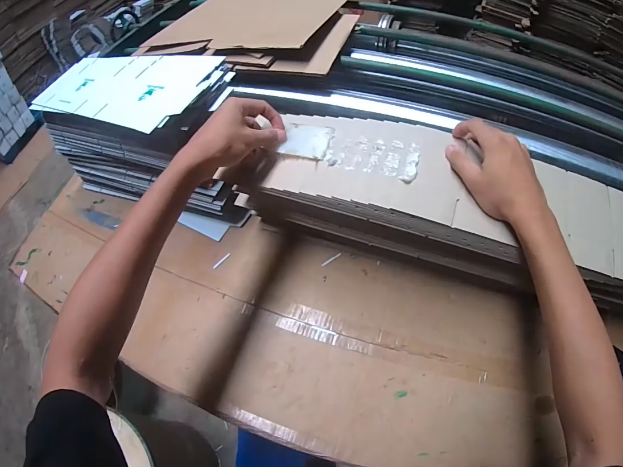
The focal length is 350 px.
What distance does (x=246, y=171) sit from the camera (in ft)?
1.511

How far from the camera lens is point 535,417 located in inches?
15.20

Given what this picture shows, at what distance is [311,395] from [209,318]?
19.8 cm

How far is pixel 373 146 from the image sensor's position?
42.7cm

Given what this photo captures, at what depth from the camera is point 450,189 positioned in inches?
14.64

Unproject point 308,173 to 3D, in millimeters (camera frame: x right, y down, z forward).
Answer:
(-4, -73, 426)

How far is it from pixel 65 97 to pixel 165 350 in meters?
0.507

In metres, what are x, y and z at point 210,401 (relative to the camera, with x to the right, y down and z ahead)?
(-0.152, 0.248, 0.461)

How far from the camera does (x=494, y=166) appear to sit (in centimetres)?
33.1

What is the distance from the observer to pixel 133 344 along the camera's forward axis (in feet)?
1.703

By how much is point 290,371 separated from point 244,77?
0.584m

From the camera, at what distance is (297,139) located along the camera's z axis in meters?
0.449

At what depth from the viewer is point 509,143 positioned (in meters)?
0.329

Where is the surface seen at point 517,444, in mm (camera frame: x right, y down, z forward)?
(285, 311, 371)

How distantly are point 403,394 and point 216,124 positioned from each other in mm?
424

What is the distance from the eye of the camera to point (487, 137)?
34.2 cm
